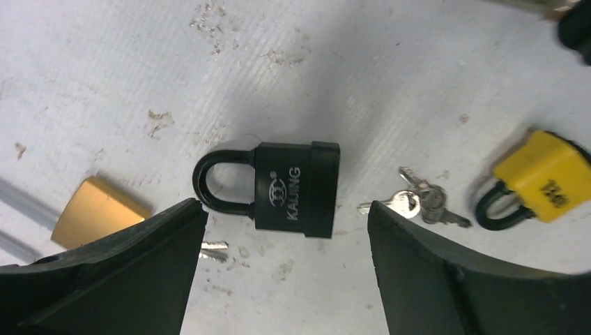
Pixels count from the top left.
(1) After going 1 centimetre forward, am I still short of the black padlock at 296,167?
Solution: Yes.
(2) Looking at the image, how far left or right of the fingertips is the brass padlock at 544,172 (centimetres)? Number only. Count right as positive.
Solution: +14.3
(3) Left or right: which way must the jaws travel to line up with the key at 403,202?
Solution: right
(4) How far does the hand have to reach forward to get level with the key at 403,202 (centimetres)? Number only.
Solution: 3.0
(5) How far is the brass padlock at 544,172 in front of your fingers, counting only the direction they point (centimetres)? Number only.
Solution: 2.4
